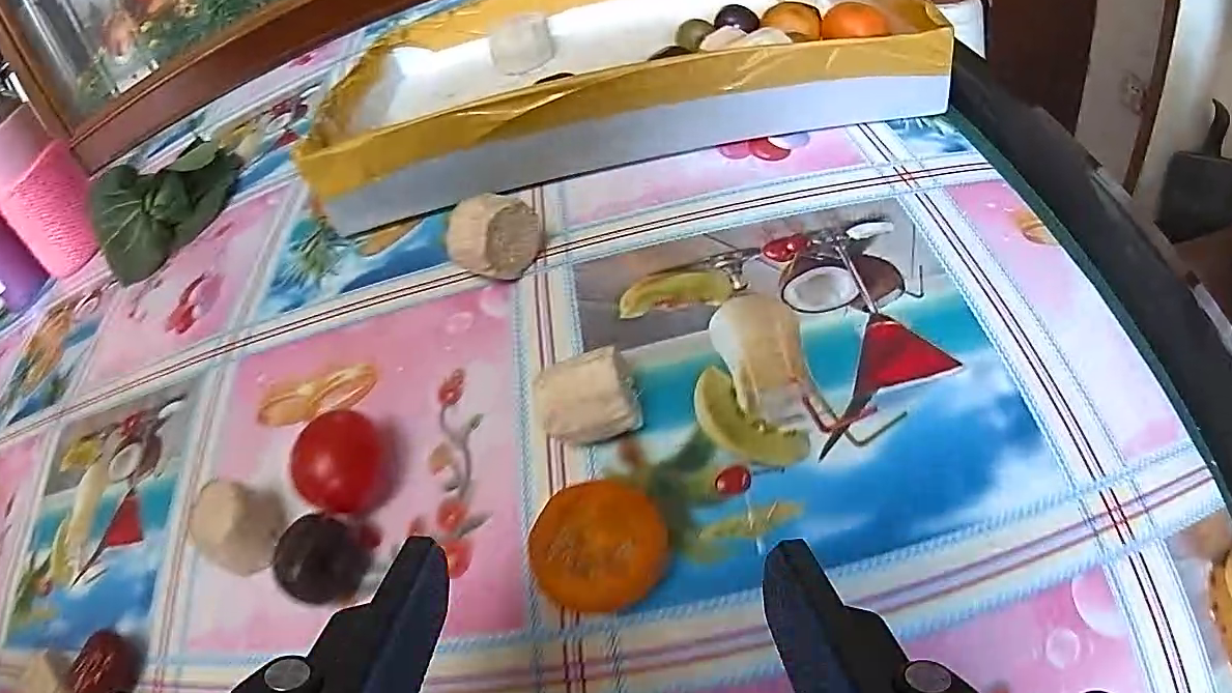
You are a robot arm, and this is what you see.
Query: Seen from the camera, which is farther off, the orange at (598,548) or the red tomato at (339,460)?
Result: Probably the red tomato.
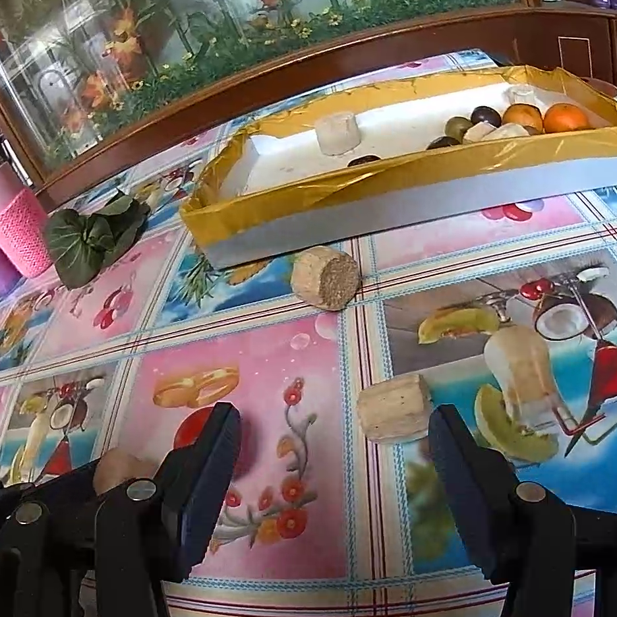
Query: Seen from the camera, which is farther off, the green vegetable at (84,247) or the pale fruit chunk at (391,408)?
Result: Probably the green vegetable.
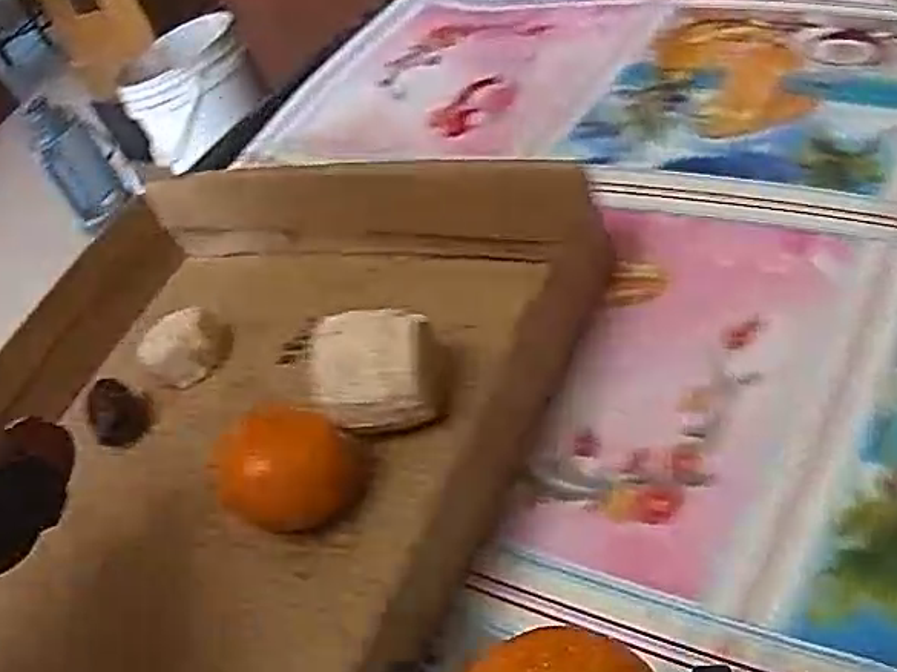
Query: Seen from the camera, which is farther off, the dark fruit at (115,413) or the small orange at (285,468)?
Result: Probably the dark fruit.
